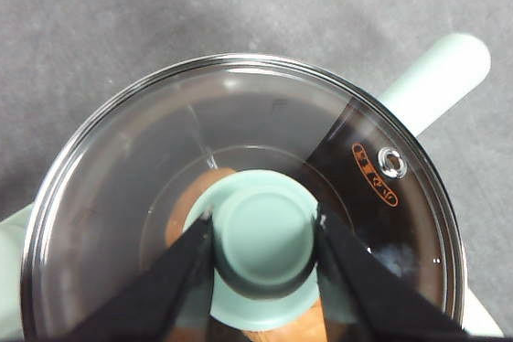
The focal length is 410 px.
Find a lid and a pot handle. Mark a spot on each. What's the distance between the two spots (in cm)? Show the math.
Lid: pixel (206, 120), depth ≈ 17.9 cm
Pot handle: pixel (455, 65), depth ≈ 21.6 cm
Gap in the image plane ≈ 12.7 cm
Depth gap = 21.6 − 17.9 = 3.7 cm
Distance = √(gap in the image plane² + depth gap²) = √(12.7² + 3.7²) = 13.2 cm
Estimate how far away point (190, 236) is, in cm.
10.3
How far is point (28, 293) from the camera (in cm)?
14.1
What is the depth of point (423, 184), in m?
0.17
